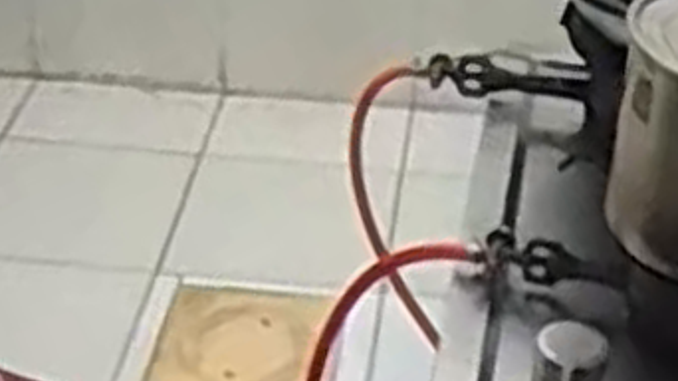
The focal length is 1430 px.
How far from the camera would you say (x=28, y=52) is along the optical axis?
2612 millimetres

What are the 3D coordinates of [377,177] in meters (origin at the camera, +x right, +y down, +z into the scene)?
(0.068, -0.022, 2.522)

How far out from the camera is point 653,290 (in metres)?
1.354

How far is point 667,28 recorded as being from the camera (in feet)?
4.032

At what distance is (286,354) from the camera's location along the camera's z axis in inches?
91.03

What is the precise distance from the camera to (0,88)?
8.625 ft

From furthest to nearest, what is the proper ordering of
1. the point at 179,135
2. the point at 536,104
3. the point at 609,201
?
the point at 179,135 > the point at 536,104 > the point at 609,201

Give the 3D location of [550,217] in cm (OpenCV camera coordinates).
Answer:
(20.8, 2.6, 140.5)

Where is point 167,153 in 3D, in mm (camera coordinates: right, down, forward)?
(-301, -64, 2556)

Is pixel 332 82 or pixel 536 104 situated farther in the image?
pixel 332 82

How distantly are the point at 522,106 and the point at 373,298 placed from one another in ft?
2.269

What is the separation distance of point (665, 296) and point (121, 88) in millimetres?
1628

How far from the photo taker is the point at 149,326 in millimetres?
2344

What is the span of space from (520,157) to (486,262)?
306 mm

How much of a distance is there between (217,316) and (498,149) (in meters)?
0.834

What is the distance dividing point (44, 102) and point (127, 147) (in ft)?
0.642

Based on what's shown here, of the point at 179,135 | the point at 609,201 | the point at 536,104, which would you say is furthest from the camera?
the point at 179,135

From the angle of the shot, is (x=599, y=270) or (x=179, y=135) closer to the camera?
(x=599, y=270)

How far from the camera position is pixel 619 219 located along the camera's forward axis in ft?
4.309

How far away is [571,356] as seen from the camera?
3.954ft

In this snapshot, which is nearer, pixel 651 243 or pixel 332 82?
pixel 651 243

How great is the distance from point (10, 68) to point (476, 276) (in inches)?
57.21

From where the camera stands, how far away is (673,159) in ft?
4.070
